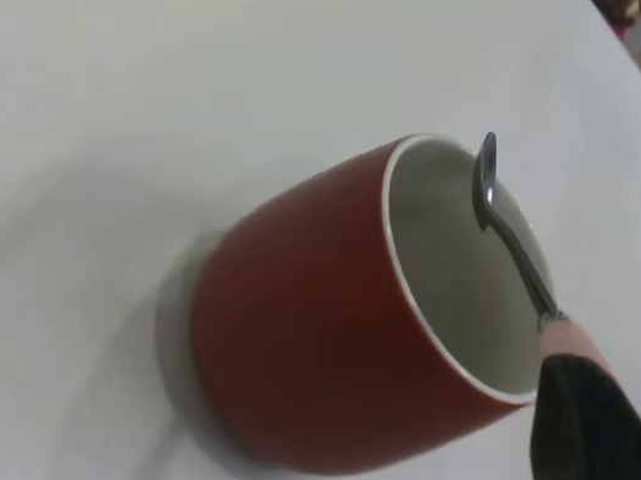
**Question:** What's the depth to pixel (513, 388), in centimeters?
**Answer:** Close to 21.6 centimeters.

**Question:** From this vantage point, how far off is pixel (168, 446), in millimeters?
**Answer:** Around 231 millimeters.

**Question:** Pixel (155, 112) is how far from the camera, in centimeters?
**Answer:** Looks like 28.4 centimeters.

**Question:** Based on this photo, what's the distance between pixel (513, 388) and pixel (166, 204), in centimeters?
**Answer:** I'd say 13.4 centimeters.

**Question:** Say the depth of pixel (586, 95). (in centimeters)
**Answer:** Roughly 62.9 centimeters from the viewpoint.

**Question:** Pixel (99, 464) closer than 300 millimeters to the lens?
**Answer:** Yes.

